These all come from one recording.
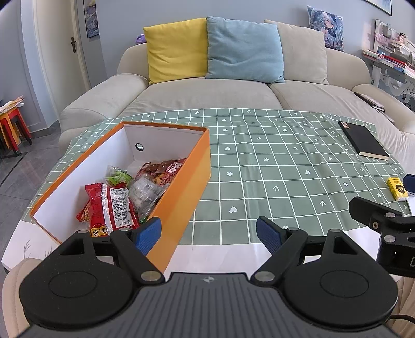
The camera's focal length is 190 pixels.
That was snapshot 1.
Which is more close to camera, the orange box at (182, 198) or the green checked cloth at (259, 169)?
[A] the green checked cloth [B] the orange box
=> B
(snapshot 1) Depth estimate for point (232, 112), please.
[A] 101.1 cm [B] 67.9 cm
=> B
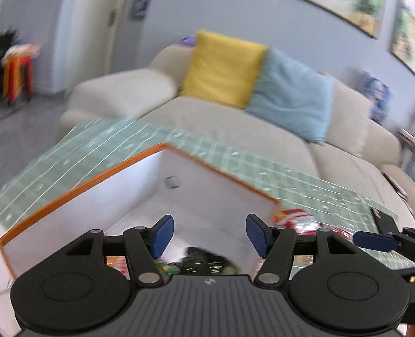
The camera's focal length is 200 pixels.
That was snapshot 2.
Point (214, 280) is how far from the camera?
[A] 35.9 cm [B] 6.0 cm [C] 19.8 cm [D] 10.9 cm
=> B
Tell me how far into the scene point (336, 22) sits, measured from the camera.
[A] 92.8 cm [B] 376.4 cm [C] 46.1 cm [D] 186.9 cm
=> A
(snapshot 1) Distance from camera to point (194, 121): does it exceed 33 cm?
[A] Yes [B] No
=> A
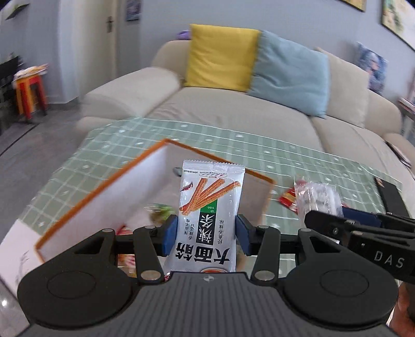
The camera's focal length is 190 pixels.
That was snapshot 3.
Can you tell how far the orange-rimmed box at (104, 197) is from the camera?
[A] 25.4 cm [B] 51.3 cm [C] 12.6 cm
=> A
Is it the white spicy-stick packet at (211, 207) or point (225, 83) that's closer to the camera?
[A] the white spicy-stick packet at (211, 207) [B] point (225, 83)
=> A
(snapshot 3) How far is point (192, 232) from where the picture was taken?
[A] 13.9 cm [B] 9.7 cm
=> A
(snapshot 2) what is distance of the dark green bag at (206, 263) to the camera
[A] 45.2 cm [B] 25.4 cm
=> B
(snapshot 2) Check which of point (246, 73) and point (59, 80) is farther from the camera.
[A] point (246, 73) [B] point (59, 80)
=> B
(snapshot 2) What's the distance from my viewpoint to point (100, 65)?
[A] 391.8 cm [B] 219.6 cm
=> B
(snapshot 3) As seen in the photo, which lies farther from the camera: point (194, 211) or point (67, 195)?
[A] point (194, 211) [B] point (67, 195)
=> B
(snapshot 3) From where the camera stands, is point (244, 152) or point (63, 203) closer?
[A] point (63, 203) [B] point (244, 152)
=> A
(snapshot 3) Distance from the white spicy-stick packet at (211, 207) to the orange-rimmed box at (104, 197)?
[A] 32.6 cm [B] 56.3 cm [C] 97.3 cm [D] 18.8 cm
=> D
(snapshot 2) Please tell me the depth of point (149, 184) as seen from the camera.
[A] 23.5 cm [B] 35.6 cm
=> B
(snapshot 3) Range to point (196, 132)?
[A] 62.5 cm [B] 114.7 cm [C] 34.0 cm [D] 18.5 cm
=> A
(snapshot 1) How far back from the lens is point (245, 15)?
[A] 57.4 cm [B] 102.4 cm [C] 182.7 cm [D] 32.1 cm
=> B
